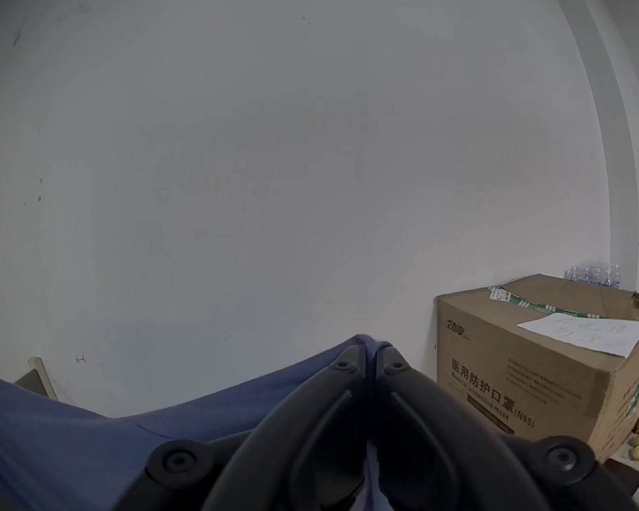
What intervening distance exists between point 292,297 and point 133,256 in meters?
0.489

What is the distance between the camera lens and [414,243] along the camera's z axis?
0.804 m

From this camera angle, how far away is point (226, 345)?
753 millimetres

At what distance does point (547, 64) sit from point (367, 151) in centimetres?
122.2

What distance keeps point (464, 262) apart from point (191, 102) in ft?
3.329

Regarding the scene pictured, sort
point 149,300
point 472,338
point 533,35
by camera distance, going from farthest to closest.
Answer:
point 533,35 → point 149,300 → point 472,338

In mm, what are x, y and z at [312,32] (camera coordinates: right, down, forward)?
(-55, -705, 677)

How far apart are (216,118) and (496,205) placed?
981 mm

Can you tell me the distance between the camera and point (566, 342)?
0.375 m

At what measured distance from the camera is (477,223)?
2.731 feet

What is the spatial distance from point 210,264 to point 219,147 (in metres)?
0.320

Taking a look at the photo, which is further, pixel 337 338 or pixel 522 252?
pixel 522 252

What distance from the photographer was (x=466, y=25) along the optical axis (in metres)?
0.731

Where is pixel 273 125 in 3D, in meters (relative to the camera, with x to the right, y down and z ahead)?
(-0.140, -0.360, 0.705)

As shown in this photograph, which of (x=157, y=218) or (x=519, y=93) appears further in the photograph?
(x=519, y=93)

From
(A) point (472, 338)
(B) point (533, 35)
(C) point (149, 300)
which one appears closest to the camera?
(A) point (472, 338)

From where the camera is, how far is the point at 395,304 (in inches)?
32.27

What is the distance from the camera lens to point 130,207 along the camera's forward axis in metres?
0.670

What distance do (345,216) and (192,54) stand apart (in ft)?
2.335

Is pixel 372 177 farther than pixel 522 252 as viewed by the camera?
No

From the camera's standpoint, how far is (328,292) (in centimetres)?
78.2

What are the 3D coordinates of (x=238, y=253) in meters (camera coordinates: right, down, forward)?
(-0.225, -0.004, 0.733)

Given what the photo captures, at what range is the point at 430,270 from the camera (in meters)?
0.825
